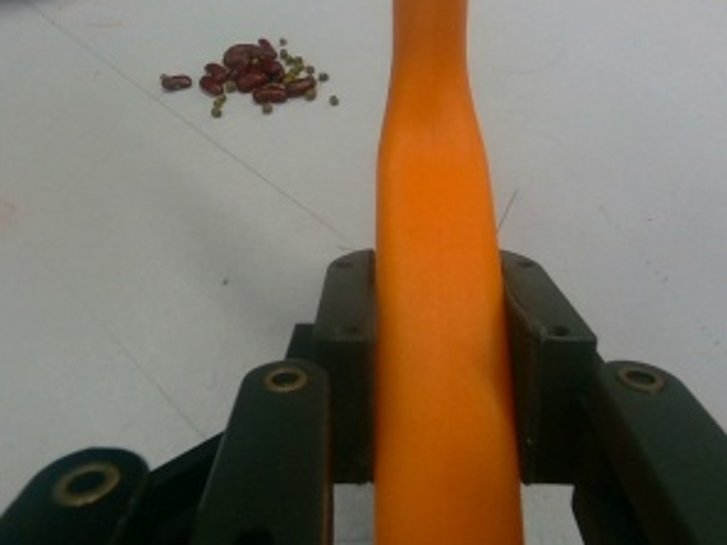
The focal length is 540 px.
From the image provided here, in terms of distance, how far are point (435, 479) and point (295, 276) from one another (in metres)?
0.15

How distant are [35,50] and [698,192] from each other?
355 mm

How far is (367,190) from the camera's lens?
9.49 inches

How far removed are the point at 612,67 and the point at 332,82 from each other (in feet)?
0.50

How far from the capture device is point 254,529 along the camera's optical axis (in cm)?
4.8

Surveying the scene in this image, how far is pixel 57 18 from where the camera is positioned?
0.32 m

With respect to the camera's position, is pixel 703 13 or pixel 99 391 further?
pixel 703 13

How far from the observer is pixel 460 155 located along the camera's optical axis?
0.11 meters

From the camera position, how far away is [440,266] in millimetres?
91

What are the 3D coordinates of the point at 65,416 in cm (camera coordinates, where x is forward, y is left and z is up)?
(19.1, 10.4, -5.0)

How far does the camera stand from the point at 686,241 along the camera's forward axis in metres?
0.22

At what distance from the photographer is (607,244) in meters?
0.22

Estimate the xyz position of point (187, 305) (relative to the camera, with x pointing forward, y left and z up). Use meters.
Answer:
(0.213, 0.069, -0.013)

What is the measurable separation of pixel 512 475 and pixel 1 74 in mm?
337

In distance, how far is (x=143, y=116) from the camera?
272 mm

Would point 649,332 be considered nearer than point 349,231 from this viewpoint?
Yes

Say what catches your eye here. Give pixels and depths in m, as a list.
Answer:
- brush handle (428, 155): 0.108 m

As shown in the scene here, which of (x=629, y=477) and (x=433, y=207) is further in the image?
(x=433, y=207)
